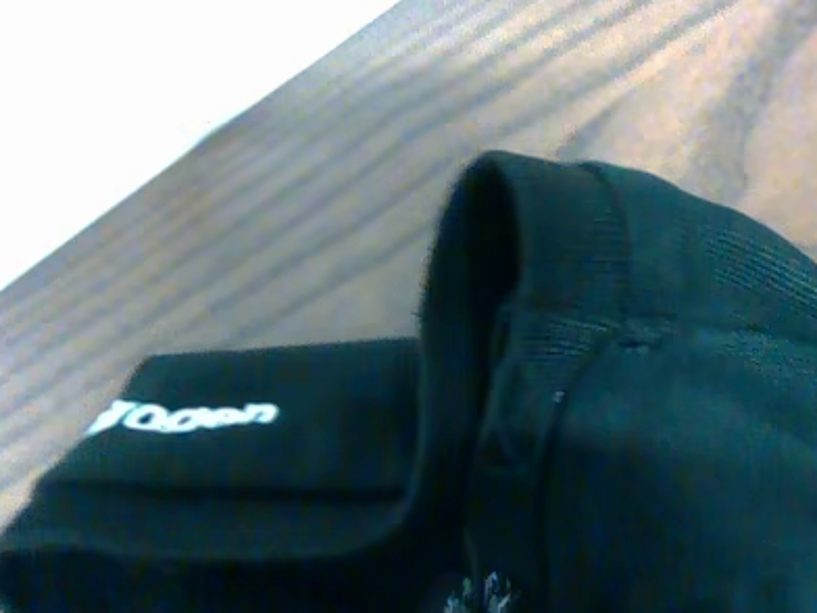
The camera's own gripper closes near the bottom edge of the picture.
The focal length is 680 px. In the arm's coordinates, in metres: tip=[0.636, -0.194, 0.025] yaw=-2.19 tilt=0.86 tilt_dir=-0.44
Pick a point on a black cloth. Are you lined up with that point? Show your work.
Black cloth: pixel (772, 491)
Going straight down, the gripper lands at: (504, 611)
Gap right in the image ≈ 0.044 m
Gap up in the image ≈ 0.017 m
Image right, in the arm's axes = (cos(yaw), sin(yaw)) = (cos(-2.19), sin(-2.19)) = (-0.580, -0.814)
Image up, in the arm's axes = (-sin(yaw), cos(yaw)) = (0.814, -0.580)
Move = gap right × image right + gap up × image up = 0.044 × (-0.580, -0.814) + 0.017 × (0.814, -0.580) = (-0.012, -0.046) m
Target = tip + move = (0.636, -0.194) + (-0.012, -0.046) = (0.624, -0.240) m
Length of the move = √((-0.012)² + (-0.046)²) = 0.048 m
Lined up (within 0.02 m)? 0.048 ≥ 0.02, so no
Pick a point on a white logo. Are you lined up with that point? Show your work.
White logo: pixel (151, 418)
Going straight down, the gripper lands at: (504, 611)
Gap right in the image ≈ -0.061 m
Gap up in the image ≈ 0.031 m
Image right, in the arm's axes = (cos(yaw), sin(yaw)) = (cos(-2.19), sin(-2.19)) = (-0.580, -0.814)
Image up, in the arm's axes = (-sin(yaw), cos(yaw)) = (0.814, -0.580)
Move = gap right × image right + gap up × image up = -0.061 × (-0.580, -0.814) + 0.031 × (0.814, -0.580) = (0.061, 0.032) m
Target = tip + move = (0.636, -0.194) + (0.061, 0.032) = (0.697, -0.162) m
Length of the move = √(0.061² + 0.032²) = 0.069 m
Lined up (within 0.02 m)? 0.069 ≥ 0.02, so no
